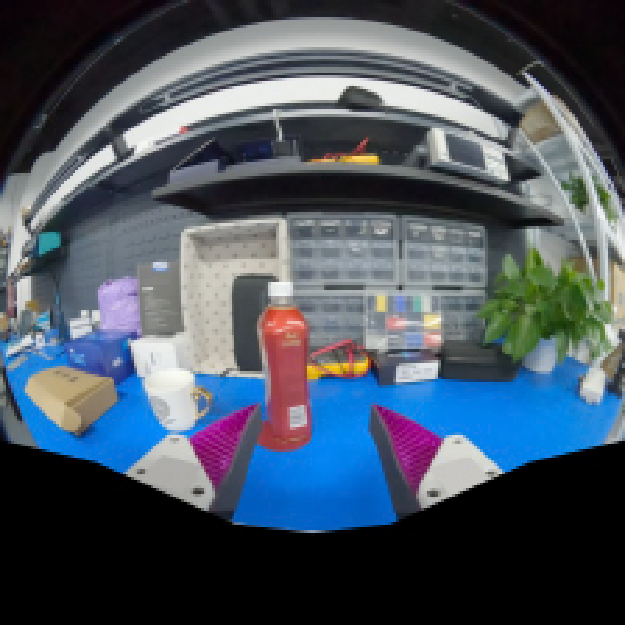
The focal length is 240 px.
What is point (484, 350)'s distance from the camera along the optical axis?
18.06 inches

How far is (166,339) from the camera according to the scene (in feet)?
1.707

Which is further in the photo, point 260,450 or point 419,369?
point 419,369

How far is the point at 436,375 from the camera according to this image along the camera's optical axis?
0.486 meters

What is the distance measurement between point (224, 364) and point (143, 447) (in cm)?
34.7

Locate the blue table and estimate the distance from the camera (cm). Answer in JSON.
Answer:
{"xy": [475, 419], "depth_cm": 31.1}

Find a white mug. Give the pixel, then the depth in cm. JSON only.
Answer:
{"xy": [177, 400], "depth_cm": 29.4}

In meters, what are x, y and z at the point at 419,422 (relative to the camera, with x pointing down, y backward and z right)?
(0.181, -0.340, 0.172)

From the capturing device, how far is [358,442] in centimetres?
31.0

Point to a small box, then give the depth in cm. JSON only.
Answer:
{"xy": [411, 366], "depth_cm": 47.9}

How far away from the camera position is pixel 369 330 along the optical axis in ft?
1.785

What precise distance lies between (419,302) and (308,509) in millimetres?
494

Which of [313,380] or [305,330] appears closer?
[305,330]

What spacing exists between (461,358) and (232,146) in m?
0.859

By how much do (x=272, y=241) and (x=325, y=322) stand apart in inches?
9.38

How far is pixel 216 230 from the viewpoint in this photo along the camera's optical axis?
1.635 ft

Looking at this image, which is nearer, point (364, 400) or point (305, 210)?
point (364, 400)

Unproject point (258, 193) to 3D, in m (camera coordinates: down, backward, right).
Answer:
(-0.306, -0.574, -0.146)

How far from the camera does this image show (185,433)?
12.07 inches

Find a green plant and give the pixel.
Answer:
[551, 302]

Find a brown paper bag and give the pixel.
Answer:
(71, 397)

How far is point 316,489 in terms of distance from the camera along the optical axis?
221mm

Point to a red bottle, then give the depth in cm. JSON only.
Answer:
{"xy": [285, 380], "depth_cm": 29.8}
